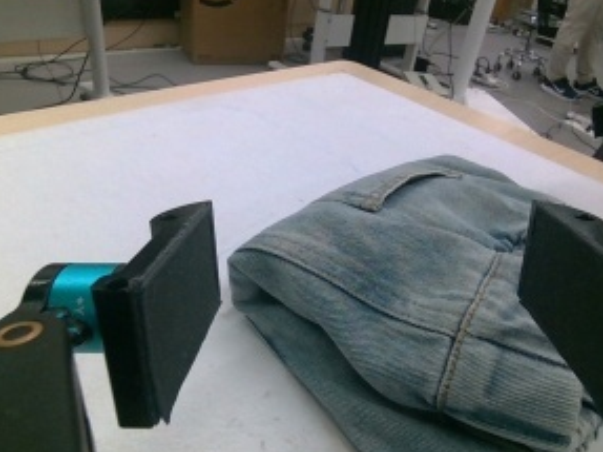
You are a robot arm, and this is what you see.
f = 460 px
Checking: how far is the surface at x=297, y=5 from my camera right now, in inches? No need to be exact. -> 109
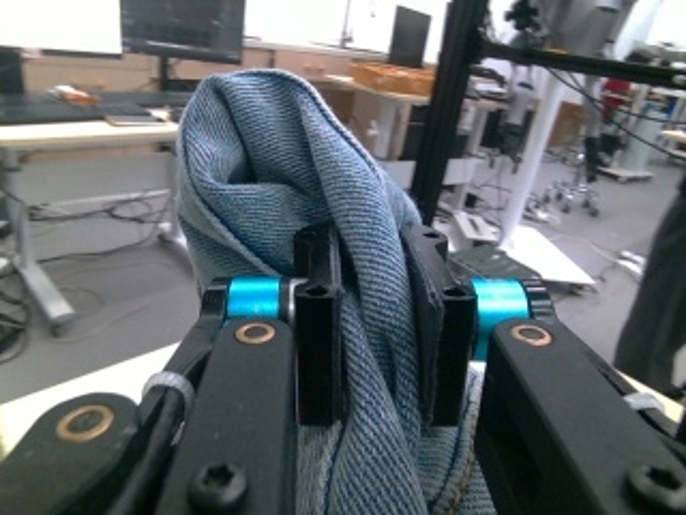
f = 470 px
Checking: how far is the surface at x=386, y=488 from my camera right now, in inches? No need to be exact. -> 3
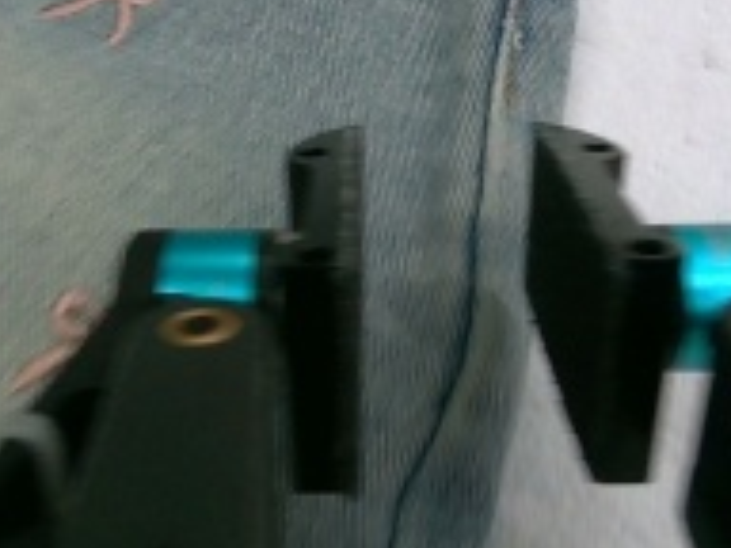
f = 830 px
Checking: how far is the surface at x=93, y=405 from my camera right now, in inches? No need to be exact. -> 3
